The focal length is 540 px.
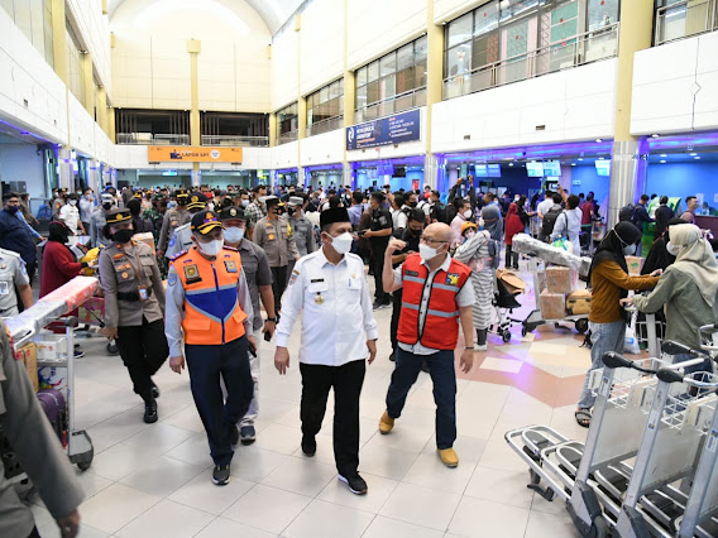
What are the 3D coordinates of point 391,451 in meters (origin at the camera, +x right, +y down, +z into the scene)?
(0.24, 1.38, 4.10)

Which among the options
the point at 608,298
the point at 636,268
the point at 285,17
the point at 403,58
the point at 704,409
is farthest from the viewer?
the point at 285,17

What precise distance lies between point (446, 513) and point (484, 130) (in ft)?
45.2

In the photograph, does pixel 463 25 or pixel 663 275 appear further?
pixel 463 25

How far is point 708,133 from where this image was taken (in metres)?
10.4

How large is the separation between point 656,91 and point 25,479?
1160 centimetres

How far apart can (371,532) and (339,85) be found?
1006 inches

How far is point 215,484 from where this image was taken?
3.60 m

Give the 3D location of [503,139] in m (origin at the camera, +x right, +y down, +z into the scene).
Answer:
(3.95, -3.54, 14.92)

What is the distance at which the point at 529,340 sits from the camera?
7.22m

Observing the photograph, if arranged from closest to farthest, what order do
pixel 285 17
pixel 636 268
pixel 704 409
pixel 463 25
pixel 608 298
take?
pixel 704 409
pixel 608 298
pixel 636 268
pixel 463 25
pixel 285 17

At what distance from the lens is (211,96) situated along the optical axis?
38854 mm

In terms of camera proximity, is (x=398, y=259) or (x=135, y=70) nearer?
(x=398, y=259)

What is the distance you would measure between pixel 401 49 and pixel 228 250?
740 inches

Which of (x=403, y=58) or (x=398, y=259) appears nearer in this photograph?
(x=398, y=259)

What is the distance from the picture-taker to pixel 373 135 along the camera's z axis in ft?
71.8

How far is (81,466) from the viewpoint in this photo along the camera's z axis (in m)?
3.75

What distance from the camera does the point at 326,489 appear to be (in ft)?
11.7

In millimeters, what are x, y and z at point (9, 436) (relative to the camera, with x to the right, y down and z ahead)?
(-1066, 511, 1642)

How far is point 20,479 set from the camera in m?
3.14

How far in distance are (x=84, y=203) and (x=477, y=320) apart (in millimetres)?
11673

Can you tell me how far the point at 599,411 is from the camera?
9.74 ft

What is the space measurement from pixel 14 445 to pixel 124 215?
317 centimetres
